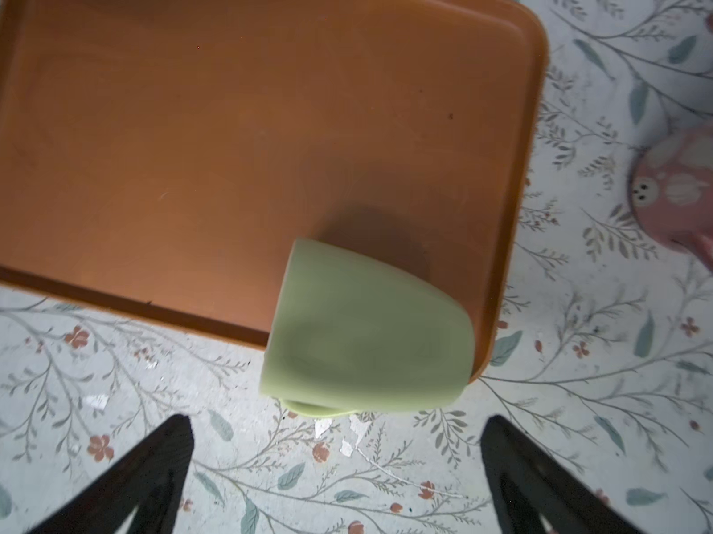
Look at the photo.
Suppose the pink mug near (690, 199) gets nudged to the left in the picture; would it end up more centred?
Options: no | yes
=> yes
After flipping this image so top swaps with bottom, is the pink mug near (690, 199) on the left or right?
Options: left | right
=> right
